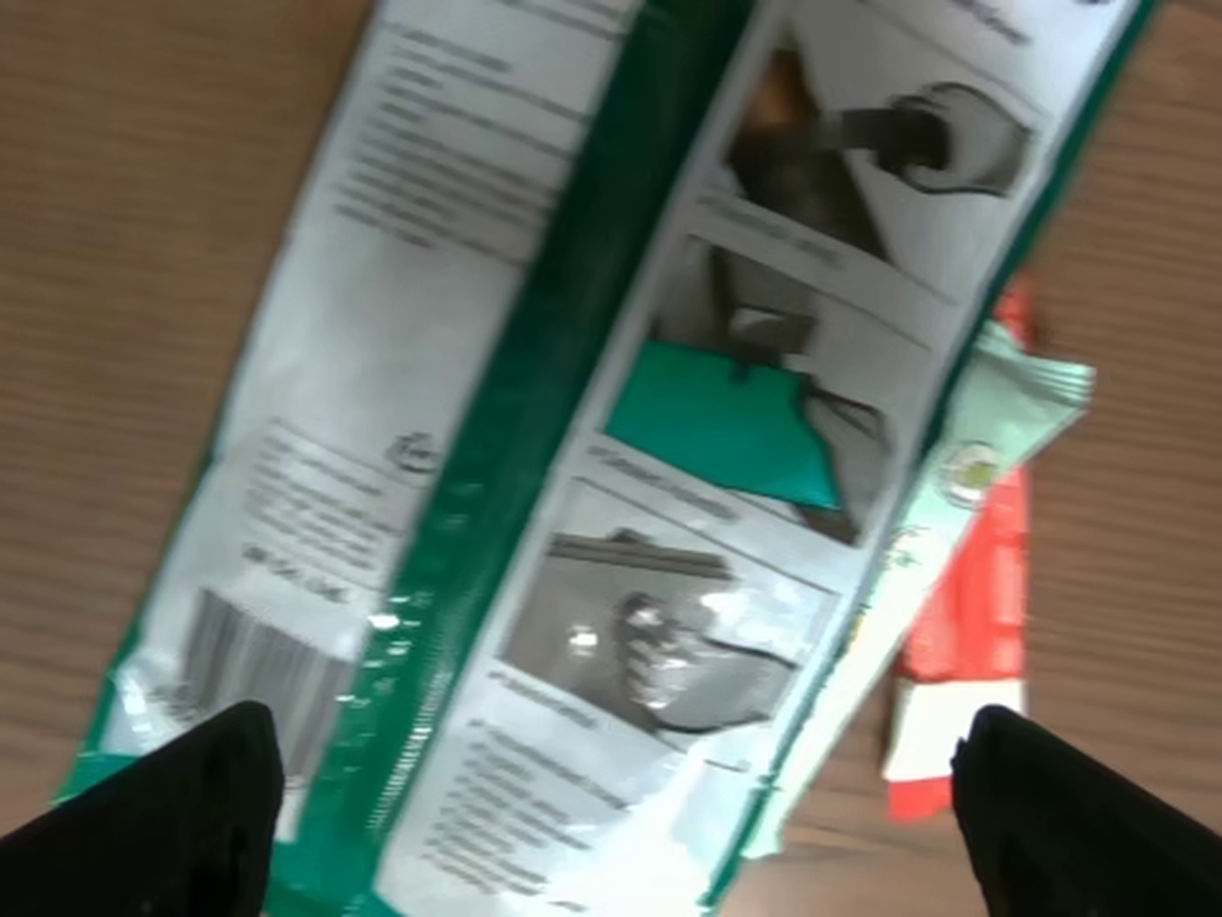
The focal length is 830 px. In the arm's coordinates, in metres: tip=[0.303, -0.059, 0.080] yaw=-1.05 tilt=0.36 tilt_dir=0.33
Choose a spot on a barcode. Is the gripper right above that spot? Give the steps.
Barcode: at (245, 663)
Spot straight below the gripper: (584, 610)
Error right in the image ≈ -0.067 m
Error up in the image ≈ -0.015 m
Image right, in the arm's axes = (cos(yaw), sin(yaw)) = (cos(-1.05), sin(-1.05)) = (0.498, -0.867)
Image up, in the arm's axes = (-sin(yaw), cos(yaw)) = (0.867, 0.498)
Move = error right * image right + error up * image up = -0.067 * (0.498, -0.867) + (-0.015) * (0.867, 0.498) = (-0.046, 0.051) m
Target = tip + move = (0.303, -0.059) + (-0.046, 0.051) = (0.257, -0.008) m
Distance to move = sqrt((-0.046)^2 + 0.051^2) = 0.069 m
Lined up (within 0.02 m)? 0.069 >= 0.02, so no
